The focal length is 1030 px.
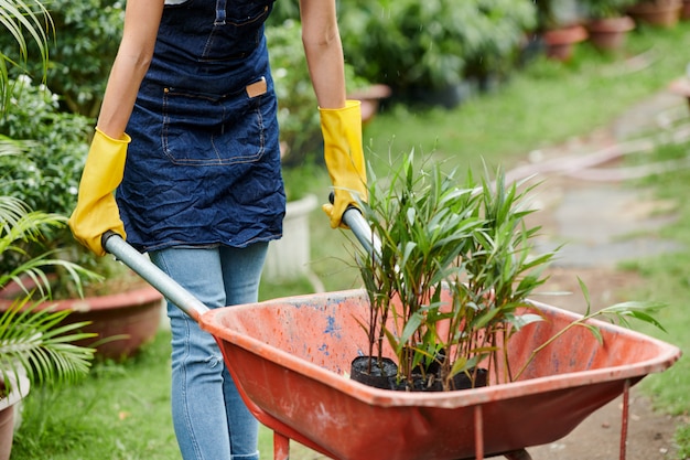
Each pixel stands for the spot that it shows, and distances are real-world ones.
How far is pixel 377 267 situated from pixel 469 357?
27 cm

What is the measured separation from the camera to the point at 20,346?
108 inches

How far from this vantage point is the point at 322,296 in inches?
88.7

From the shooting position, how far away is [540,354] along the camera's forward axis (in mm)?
2133

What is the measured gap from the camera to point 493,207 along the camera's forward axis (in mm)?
1930

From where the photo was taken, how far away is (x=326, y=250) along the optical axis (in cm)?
544

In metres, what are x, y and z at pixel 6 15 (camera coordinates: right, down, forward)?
(-0.78, -0.49, 2.38)

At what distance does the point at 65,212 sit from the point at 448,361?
182 centimetres

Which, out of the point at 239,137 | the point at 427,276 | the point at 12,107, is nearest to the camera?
the point at 427,276

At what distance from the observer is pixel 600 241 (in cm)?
568

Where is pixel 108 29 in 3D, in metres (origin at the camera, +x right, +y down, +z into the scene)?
(-0.83, -0.71, 3.63)

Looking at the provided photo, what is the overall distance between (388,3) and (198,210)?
6.73 metres

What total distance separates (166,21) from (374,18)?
21.4 ft

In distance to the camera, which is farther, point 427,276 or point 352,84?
point 352,84

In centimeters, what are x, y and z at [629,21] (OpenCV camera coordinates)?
(359, -262, 1302)

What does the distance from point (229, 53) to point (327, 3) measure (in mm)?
269

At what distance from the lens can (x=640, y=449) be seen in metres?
3.13

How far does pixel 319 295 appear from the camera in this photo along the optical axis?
2.25m

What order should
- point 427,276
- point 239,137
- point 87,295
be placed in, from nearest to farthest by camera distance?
point 427,276
point 239,137
point 87,295

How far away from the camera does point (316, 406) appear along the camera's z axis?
1816 mm

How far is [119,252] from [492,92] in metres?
8.16

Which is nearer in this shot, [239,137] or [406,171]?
[406,171]

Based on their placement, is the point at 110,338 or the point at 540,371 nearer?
the point at 540,371
